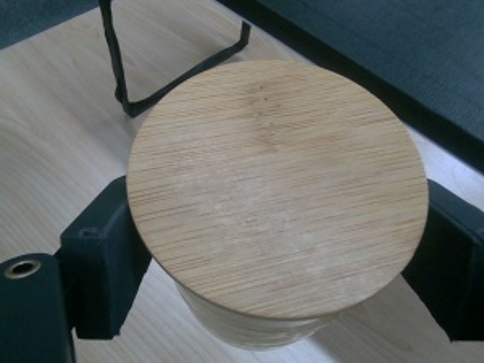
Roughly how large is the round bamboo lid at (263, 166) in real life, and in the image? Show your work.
Real span: about 6.4 cm
Edges: (205, 72), (349, 306)
Apparent span = sqrt((349 - 205)^2 + (306 - 72)^2) = 275 px
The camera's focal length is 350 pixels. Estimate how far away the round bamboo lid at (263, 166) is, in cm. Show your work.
Depth = focal length * real span / apparent span = 350 * 6.4 / 275 = 8.1 cm
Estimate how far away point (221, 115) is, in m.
0.085
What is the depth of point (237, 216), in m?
0.072
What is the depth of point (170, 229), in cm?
7.1
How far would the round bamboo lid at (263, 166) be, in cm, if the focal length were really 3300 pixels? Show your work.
Depth = focal length * real span / apparent span = 3300 * 6.4 / 275 = 76.8 cm
